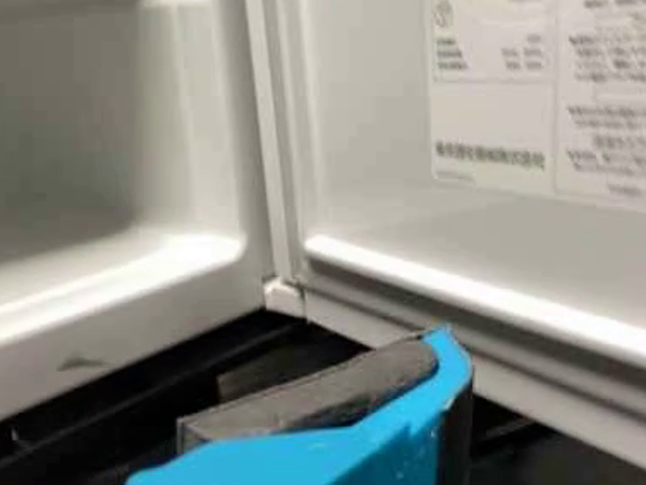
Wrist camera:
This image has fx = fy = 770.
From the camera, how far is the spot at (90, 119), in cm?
48.3 cm
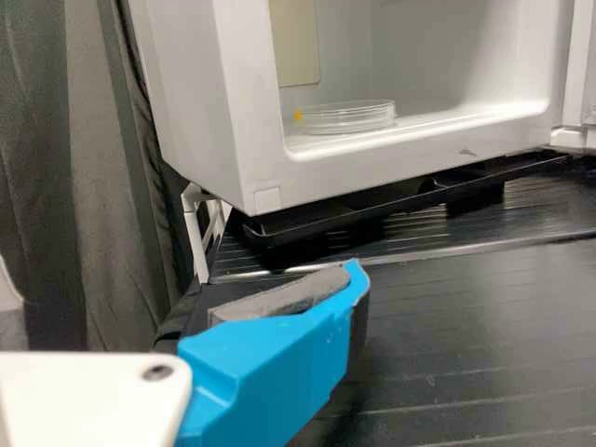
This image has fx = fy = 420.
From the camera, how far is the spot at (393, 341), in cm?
19.3 cm
